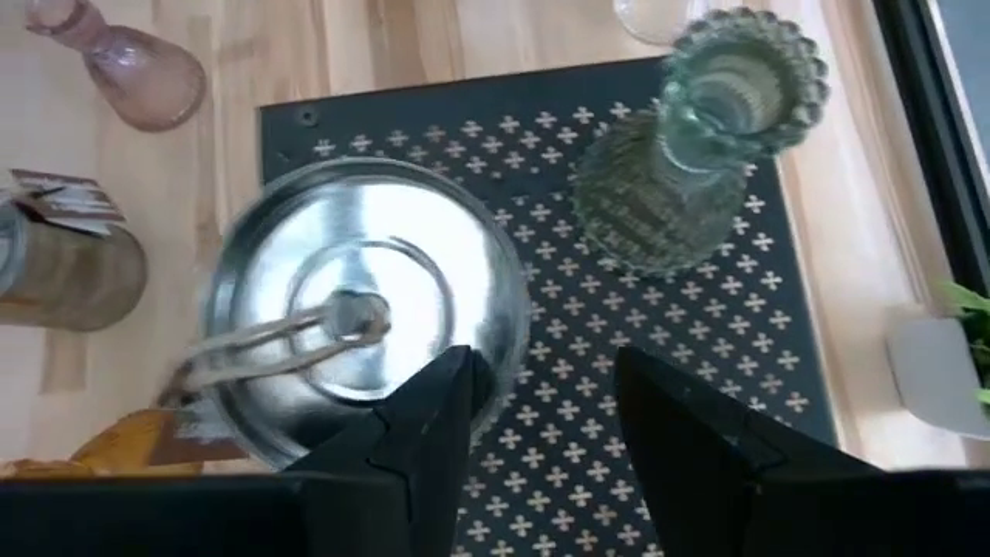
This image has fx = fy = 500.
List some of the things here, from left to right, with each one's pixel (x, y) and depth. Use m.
1. glass jar: [51, 276], 0.283 m
2. pink glass vase: [153, 84], 0.347 m
3. black patterned mat: [553, 477], 0.193 m
4. green glass vase: [662, 189], 0.166 m
5. white plant pot: [933, 367], 0.285 m

